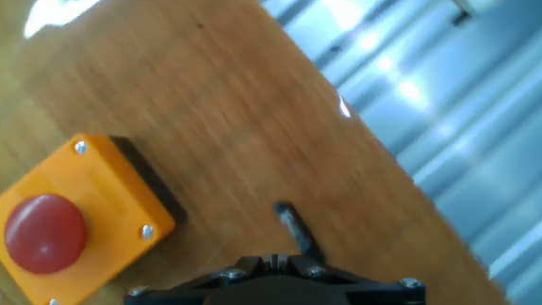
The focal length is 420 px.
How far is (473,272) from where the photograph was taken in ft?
0.96

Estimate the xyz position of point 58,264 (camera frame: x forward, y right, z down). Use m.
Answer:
(0.225, -0.109, 0.058)

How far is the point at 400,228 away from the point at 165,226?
0.517 ft

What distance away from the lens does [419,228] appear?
0.29 meters

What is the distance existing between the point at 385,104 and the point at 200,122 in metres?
0.13

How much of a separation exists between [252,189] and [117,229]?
94 millimetres

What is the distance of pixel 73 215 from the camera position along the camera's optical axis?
9.30 inches

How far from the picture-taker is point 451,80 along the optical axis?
29.6 centimetres

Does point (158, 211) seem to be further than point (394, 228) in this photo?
No

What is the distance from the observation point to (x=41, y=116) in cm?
31.2

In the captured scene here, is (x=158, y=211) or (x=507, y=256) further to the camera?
(x=507, y=256)

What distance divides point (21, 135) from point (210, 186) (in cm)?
14.2

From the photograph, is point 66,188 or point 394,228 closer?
point 66,188

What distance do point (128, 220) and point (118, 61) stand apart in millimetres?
124

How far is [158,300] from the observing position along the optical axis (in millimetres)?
117

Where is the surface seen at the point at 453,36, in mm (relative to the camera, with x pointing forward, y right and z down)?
(296, 128, -82)

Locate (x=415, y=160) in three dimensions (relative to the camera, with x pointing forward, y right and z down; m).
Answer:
(0.297, 0.101, 0.006)

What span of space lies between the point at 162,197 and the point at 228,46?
0.384ft

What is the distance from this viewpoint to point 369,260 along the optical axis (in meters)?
0.30

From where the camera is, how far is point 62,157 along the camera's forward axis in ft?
0.82

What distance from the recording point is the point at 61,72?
31.0 cm
